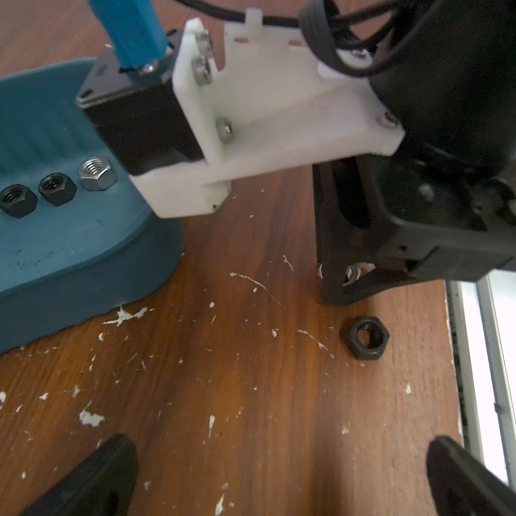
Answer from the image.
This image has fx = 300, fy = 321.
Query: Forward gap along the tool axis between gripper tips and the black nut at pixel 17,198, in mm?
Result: 161 millimetres
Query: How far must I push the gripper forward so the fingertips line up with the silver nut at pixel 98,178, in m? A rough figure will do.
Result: 0.17 metres
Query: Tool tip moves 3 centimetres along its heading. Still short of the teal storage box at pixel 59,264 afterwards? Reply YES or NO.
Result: YES
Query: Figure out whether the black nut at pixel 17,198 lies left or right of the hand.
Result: left
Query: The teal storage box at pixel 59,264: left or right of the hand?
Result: left
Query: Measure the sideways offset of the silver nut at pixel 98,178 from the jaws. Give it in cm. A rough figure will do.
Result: 14 centimetres left
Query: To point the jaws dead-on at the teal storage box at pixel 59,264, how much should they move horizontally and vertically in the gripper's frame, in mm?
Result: 96 millimetres left; 30 millimetres up
